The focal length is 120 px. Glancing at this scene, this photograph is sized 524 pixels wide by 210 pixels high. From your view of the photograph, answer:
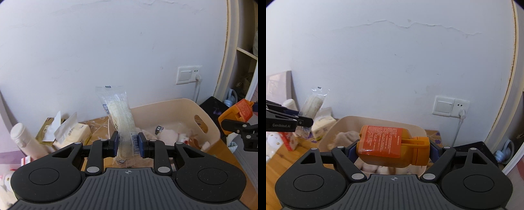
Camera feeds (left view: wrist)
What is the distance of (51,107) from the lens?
0.41m

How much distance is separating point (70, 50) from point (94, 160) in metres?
0.37

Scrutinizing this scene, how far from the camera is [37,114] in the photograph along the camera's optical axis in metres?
0.40

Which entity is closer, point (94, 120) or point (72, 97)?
point (72, 97)

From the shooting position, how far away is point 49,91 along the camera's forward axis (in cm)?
37.2

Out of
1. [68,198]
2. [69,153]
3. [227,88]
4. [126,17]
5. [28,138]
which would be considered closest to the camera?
[68,198]

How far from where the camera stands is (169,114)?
1.364 ft

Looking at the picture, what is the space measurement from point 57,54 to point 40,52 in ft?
0.21

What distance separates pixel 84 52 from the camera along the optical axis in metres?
0.34

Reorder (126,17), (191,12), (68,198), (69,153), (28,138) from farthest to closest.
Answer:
(191,12)
(126,17)
(28,138)
(69,153)
(68,198)

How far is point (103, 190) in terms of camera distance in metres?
0.04

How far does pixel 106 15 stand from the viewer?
29.3cm

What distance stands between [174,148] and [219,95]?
0.89m

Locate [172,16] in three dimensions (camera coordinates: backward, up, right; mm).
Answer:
(-342, 336, 166)

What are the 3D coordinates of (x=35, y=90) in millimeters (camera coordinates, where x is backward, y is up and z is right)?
(-347, 58, -344)

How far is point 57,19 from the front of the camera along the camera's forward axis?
0.25 m

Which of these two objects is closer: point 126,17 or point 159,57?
point 126,17

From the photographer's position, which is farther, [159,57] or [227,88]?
[227,88]

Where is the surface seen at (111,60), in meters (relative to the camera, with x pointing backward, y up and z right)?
(-0.390, 0.153, -0.059)

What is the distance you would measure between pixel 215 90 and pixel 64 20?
0.92 metres

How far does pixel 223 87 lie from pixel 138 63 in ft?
2.32

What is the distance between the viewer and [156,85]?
0.51 metres

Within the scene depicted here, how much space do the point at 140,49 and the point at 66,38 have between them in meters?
0.25
